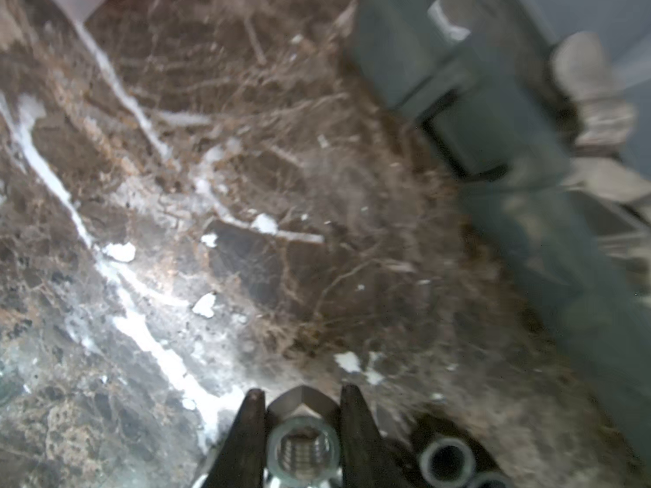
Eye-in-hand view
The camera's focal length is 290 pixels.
Query: Looking at this photo, what's the depth of point [447, 451]?
[A] 12.6cm
[B] 23.9cm
[C] 45.4cm
Result: [A] 12.6cm
Query: Less than 5cm from the camera: is that where point [596, 246] is?
[A] No
[B] Yes
Result: [A] No
Query: Point [450, 277] is how far from the camera?
[A] 12.7cm
[B] 18.1cm
[C] 36.5cm
[D] 25.7cm
Result: [A] 12.7cm
Query: If I'm looking through this camera, how far away is point [304, 188]?
[A] 11.8cm
[B] 25.1cm
[C] 114.3cm
[D] 53.6cm
Result: [A] 11.8cm
